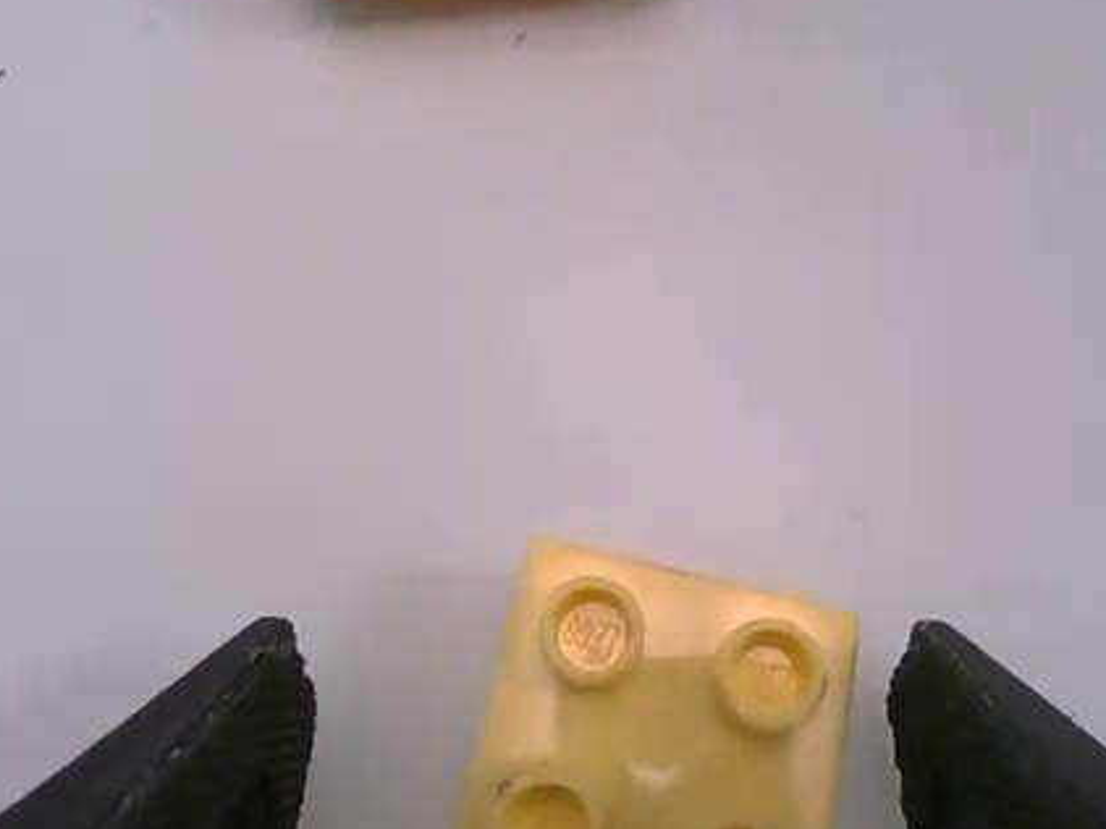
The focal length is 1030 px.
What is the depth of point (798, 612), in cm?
9.5
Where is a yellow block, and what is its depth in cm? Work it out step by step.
Pixel: (653, 775)
Opposite edges: (482, 731), (836, 777)
Apparent span = sqrt((836 - 482)**2 + (777 - 731)**2) = 357 px
Physical span ~ 3.1 cm
Distance from the camera = focal length * physical span / apparent span = 1030 * 3.1 / 357 = 8.9 cm
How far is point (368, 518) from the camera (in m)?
0.119
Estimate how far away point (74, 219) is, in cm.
13.7
